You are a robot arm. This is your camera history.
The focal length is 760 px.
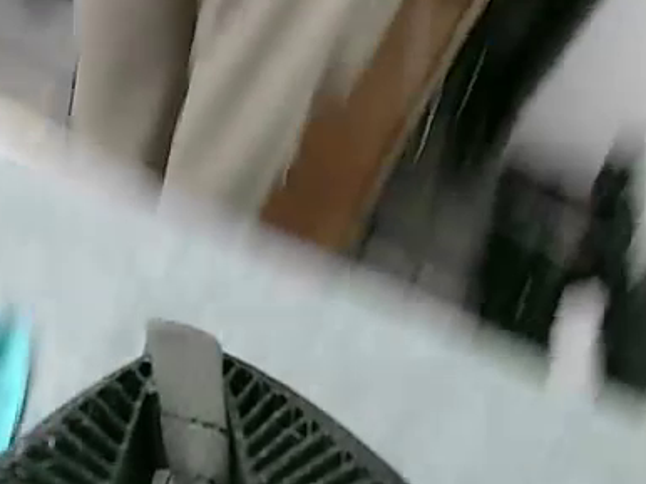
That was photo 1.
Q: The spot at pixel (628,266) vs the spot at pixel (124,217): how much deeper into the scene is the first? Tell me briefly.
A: Around 0.849 m deeper.
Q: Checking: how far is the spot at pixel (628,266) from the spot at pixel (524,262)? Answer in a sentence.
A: The distance is about 0.236 m.
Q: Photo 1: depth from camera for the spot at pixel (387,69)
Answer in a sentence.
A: The camera is 1.121 m from the spot at pixel (387,69).
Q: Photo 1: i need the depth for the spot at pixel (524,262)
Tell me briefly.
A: Maybe 1.642 m.
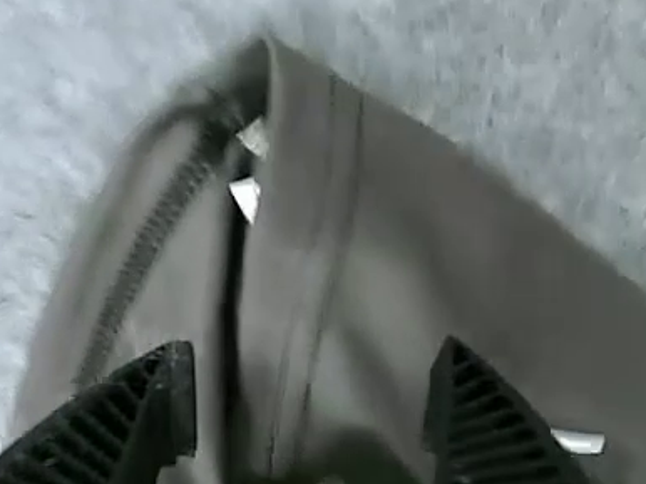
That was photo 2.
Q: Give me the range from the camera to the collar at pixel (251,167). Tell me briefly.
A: Close to 0.153 m.
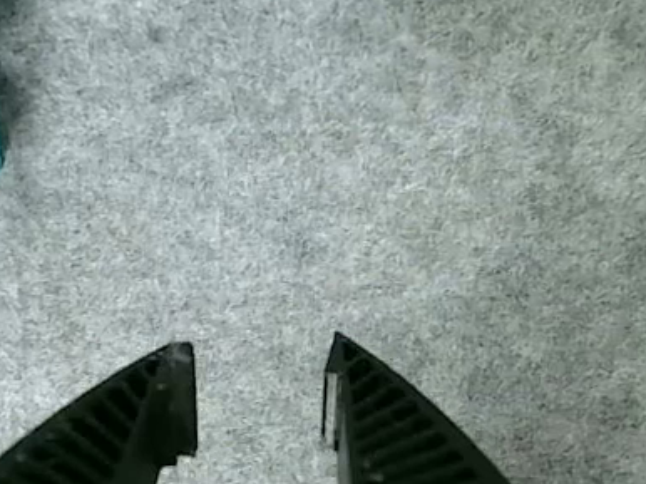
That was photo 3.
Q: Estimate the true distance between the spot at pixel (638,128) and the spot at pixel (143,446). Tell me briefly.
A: About 0.162 m.
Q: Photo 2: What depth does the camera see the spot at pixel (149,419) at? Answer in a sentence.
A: It's 0.112 m away.
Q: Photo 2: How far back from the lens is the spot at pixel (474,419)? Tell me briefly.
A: Around 0.109 m.
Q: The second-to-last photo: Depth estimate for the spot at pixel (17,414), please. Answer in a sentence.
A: Its depth is about 0.174 m.
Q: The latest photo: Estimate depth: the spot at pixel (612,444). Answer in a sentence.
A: The camera is 0.257 m from the spot at pixel (612,444).
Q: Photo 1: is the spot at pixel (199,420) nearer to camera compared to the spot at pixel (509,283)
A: yes
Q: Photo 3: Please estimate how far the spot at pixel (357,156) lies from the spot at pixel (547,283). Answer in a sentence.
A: The distance is about 0.069 m.
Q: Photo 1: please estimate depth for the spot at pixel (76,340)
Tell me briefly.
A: 0.500 m, roughly.
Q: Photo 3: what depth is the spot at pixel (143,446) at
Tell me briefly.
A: Roughly 0.109 m from the viewpoint.
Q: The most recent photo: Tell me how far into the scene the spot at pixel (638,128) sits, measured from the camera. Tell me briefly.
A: Around 0.214 m.
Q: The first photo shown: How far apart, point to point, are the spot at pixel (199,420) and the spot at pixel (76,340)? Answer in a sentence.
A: They're about 0.412 m apart.
